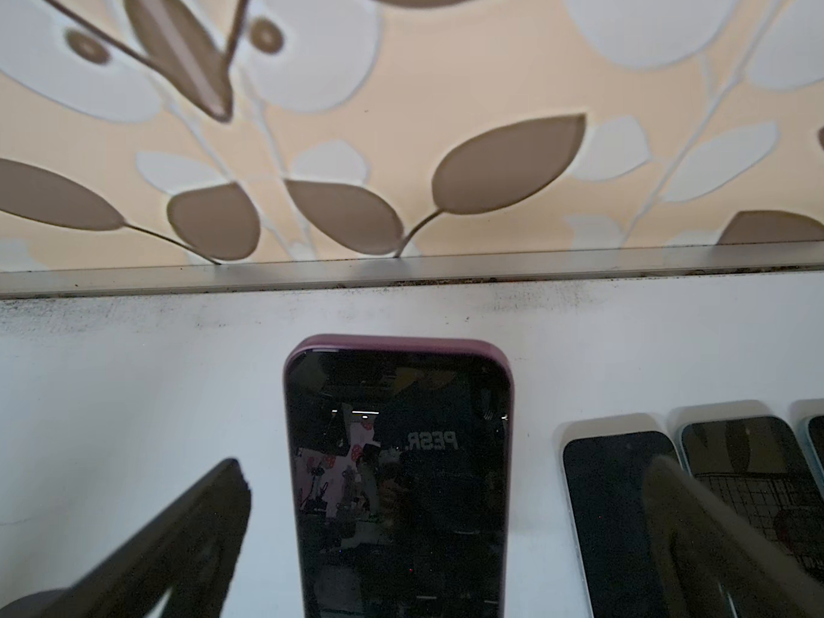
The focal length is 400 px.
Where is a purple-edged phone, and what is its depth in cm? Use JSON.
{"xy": [398, 409], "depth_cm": 12.2}
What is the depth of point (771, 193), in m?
0.298
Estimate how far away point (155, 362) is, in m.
0.300
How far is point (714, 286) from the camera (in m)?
0.311
